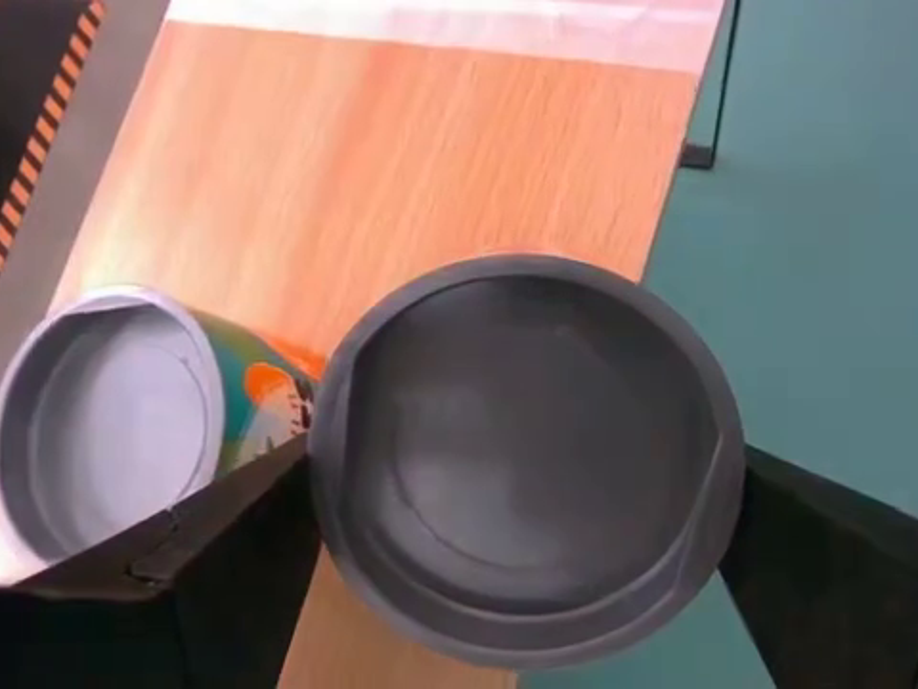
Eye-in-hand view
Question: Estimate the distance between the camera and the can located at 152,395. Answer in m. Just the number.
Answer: 0.127

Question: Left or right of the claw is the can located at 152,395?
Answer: left

